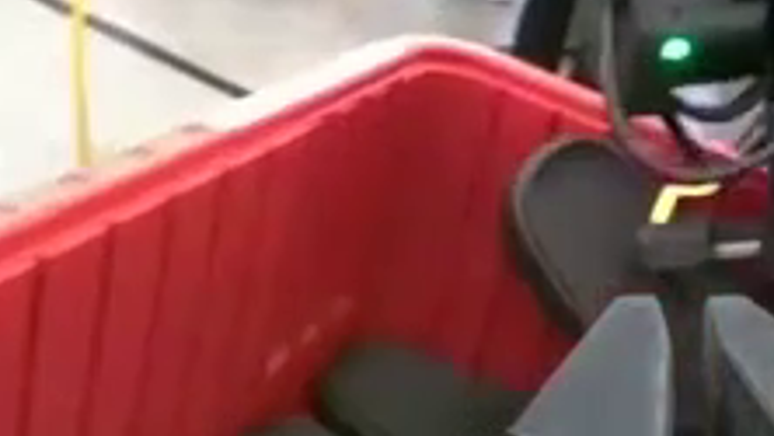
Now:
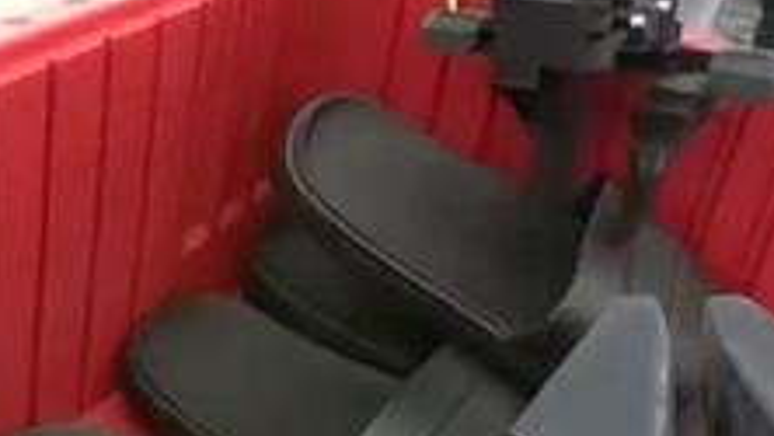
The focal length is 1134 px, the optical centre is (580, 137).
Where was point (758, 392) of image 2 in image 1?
on the gripper
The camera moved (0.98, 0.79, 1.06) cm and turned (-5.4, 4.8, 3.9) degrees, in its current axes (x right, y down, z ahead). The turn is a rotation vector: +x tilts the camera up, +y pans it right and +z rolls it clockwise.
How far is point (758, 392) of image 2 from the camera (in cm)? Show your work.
In image 1: it moves with the camera, so can't triangulate
Depth ≈ 8.4 cm
